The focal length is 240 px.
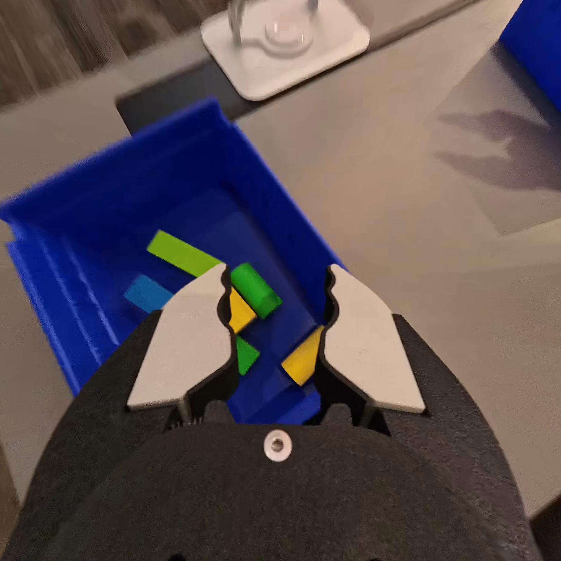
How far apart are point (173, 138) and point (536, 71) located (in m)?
0.51

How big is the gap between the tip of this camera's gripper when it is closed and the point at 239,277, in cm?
11.8

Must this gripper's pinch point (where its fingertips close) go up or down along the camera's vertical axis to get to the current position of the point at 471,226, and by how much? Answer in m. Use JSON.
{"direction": "up", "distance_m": 0.061}

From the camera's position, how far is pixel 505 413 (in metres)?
0.26

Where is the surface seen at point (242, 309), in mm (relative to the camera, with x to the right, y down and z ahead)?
(-40, 31, 247)

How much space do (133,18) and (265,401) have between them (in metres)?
2.11

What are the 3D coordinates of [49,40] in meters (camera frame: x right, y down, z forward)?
(-1.280, -1.332, 1.304)

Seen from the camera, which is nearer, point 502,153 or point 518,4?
point 502,153

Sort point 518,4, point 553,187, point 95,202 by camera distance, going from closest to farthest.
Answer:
point 95,202 → point 553,187 → point 518,4

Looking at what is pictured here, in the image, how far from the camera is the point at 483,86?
1.139 feet

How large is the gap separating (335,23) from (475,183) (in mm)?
326

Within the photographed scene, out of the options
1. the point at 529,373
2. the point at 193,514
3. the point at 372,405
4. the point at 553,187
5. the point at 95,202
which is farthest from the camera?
the point at 553,187

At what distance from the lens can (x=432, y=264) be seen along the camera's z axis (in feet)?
0.96

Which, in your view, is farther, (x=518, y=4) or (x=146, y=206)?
(x=518, y=4)

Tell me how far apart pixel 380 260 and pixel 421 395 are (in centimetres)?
25.1

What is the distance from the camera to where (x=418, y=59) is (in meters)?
0.36

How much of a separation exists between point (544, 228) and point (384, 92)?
0.28m

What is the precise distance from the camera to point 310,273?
0.24 m

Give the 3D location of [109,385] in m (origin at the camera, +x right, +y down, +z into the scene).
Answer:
(-0.047, 0.029, 0.064)

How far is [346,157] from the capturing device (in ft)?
1.06

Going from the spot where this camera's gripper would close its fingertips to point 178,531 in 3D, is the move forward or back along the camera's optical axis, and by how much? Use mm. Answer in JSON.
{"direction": "back", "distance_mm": 106}

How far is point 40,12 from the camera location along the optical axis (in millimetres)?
1349

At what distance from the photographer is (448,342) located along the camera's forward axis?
0.898 feet

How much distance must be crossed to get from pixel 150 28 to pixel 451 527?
2.07 meters

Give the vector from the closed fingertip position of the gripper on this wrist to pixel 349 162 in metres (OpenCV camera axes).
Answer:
(0.094, -0.153, 0.177)

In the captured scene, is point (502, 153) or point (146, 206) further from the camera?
point (502, 153)

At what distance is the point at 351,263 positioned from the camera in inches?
11.51
